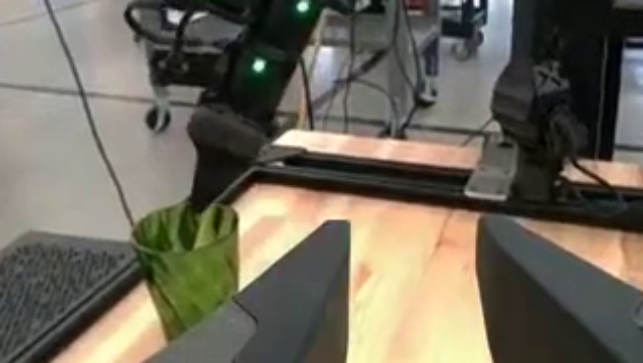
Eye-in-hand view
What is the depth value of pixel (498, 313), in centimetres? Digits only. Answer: 9.3
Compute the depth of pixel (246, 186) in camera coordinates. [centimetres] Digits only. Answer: 88.5
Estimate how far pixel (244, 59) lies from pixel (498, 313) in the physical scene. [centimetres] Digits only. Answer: 45.0
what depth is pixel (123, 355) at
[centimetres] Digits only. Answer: 59.1
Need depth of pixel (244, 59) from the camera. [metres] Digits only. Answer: 0.519
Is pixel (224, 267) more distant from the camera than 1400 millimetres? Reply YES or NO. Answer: NO
